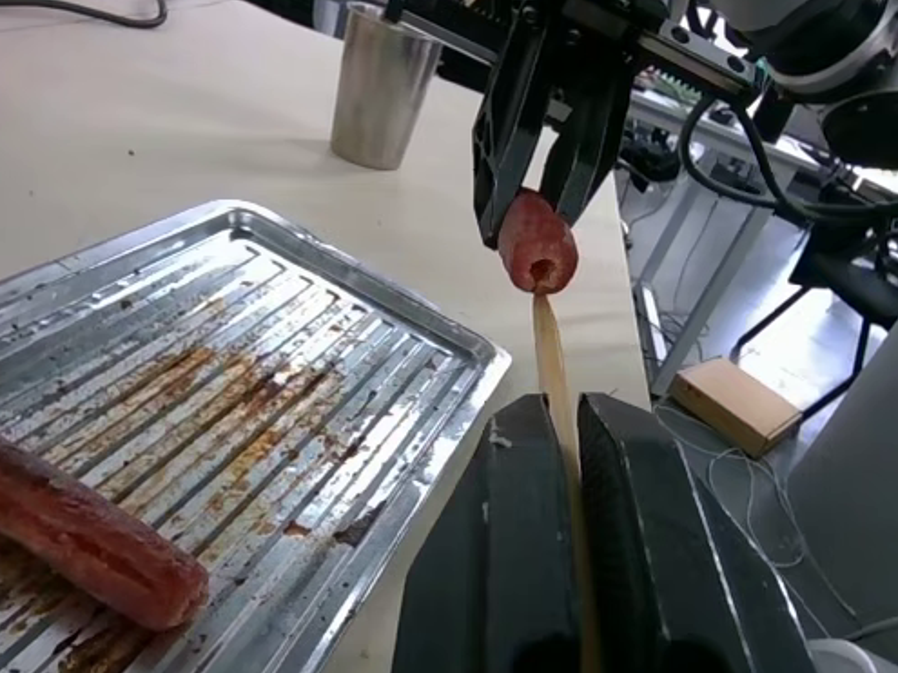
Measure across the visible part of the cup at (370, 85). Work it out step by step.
True size: about 5.3 cm
Endpoints: (340, 82), (425, 93)
Size in the image = sqrt((425 - 340)^2 + (93 - 82)^2) = 86 px
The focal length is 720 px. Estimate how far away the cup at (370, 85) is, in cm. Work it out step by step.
Depth = focal length * true size / size in the image = 720 * 5.3 / 86 = 44.4 cm
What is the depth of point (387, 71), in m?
0.432
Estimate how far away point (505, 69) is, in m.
0.197
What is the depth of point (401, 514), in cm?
21.1
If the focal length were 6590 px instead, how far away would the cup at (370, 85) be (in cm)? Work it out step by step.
Depth = focal length * true size / size in the image = 6590 * 5.3 / 86 = 406.1 cm
